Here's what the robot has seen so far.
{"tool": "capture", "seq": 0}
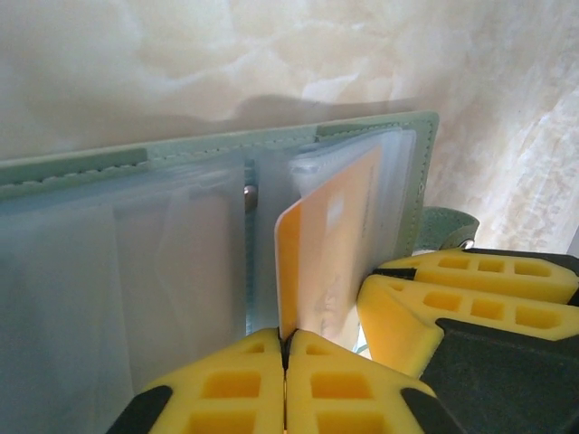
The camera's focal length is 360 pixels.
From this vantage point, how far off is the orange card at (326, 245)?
~3.7 in
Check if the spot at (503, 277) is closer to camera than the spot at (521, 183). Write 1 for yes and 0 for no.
1
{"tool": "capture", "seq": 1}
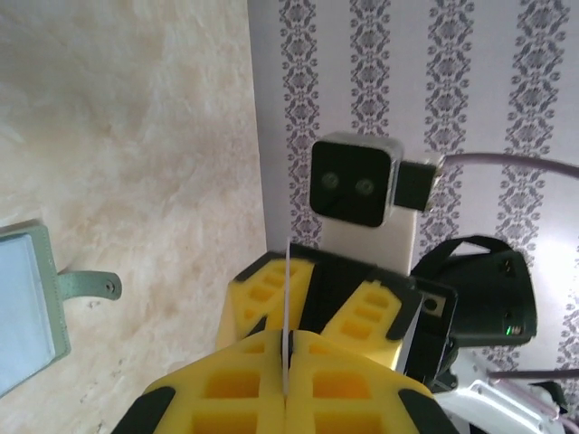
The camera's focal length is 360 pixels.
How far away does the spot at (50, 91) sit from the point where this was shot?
~10.3 in
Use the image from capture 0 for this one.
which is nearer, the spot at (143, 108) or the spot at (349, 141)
the spot at (143, 108)
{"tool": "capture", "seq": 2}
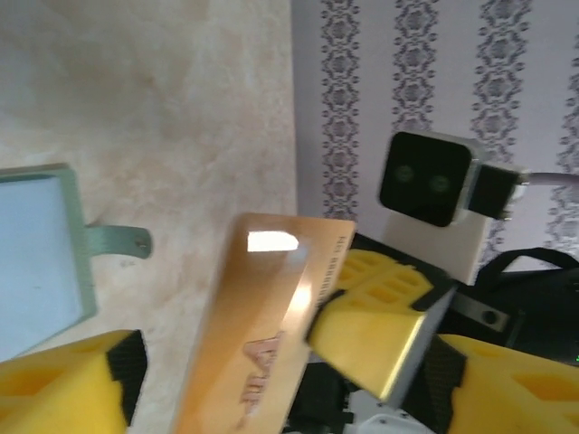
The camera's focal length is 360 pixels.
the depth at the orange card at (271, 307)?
~3.8 in
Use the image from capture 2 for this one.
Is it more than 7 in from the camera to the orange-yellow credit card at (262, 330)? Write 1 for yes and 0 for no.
0
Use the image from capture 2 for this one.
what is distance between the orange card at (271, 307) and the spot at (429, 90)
~25.2 in
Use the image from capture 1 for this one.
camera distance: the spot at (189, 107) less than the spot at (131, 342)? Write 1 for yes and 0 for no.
0
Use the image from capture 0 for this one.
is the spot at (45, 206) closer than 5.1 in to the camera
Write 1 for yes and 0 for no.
1
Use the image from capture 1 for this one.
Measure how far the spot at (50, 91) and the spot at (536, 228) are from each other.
~29.5 in
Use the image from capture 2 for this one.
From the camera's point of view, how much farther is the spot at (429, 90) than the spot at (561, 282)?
~16.4 in
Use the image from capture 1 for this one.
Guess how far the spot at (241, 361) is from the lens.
~2.9 in
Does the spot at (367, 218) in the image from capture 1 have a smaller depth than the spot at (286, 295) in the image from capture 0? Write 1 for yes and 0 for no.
0
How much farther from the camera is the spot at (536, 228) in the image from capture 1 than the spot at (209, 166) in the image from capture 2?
9.8 in
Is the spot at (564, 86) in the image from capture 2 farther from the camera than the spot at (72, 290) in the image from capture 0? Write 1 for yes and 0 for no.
1
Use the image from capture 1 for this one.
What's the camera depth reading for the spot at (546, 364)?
~27.6 in
